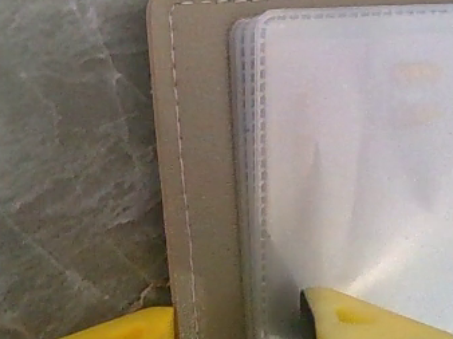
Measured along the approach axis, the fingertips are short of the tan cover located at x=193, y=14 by 2 cm.
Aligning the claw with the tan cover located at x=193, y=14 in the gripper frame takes 1 cm to the left and 5 cm up.
